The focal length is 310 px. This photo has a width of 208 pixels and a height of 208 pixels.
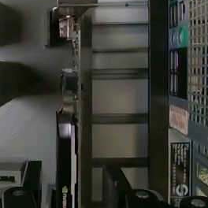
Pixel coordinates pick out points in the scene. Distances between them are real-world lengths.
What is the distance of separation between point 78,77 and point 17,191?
0.098 m

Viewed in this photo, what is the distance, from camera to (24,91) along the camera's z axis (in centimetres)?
26.4

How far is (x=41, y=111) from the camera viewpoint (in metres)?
0.267

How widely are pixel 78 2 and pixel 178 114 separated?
0.134 meters

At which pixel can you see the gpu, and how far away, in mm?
(69,154), 197 mm

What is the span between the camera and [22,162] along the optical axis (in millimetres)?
267

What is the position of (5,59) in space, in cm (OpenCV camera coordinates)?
(-8.5, -3.8, 25.8)

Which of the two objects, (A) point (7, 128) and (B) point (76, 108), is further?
(A) point (7, 128)

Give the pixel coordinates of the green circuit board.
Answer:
(79, 101)

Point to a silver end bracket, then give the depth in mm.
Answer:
(74, 0), 143 mm

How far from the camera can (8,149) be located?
267 mm

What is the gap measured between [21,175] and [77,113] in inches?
3.63

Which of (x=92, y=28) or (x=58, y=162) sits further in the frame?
(x=92, y=28)

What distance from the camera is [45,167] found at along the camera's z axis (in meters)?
0.273

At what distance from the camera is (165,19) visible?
0.257 m

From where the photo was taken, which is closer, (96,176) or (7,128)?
(7,128)

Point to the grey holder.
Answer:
(26, 122)

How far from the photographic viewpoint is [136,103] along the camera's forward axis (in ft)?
0.926

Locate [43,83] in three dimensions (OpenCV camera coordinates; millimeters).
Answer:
(-52, -17, 265)

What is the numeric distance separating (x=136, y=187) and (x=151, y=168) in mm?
27

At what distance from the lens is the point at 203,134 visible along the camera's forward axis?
203 millimetres
